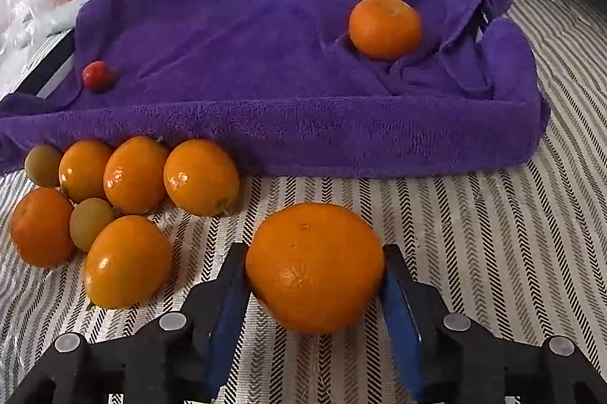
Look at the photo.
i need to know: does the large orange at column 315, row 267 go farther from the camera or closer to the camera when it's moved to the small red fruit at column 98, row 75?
farther
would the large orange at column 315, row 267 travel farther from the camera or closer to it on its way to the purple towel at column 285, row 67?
farther
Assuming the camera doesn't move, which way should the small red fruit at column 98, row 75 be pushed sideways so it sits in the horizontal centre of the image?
right
